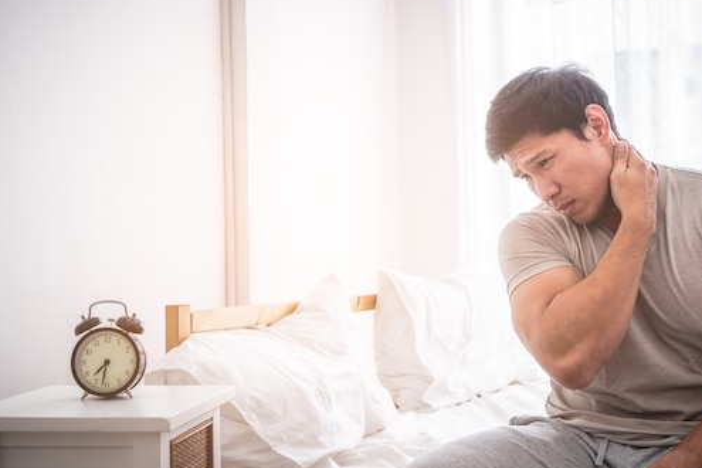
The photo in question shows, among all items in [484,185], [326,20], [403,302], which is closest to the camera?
[403,302]

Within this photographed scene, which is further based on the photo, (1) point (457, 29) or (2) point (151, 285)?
(1) point (457, 29)

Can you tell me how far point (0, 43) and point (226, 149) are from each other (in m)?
0.89

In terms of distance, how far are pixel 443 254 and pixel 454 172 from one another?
401 millimetres

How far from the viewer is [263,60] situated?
8.08 feet

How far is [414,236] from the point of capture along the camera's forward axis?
378 cm

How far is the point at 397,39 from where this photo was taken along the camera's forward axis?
3836 millimetres

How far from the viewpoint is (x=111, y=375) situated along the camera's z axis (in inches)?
52.8

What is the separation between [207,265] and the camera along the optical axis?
88.0 inches

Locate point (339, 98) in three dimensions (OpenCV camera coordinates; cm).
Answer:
(-5, -56, 318)

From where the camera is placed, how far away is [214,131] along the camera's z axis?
230 centimetres

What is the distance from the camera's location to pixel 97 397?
1344mm

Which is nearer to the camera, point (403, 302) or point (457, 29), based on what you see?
point (403, 302)

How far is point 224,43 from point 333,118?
2.71 feet

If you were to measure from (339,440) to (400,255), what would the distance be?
2.27m

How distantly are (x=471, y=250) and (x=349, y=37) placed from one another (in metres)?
1.13

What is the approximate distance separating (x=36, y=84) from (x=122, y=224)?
1.30 ft

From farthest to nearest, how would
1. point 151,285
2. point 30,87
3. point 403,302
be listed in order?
point 403,302
point 151,285
point 30,87

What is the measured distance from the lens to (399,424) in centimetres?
197

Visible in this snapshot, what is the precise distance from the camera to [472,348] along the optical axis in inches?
97.1

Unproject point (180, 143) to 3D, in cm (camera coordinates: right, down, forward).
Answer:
(-47, -25, 212)

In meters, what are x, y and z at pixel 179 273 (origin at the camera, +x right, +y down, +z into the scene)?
(-0.46, 0.11, 2.09)

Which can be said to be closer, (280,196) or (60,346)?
(60,346)
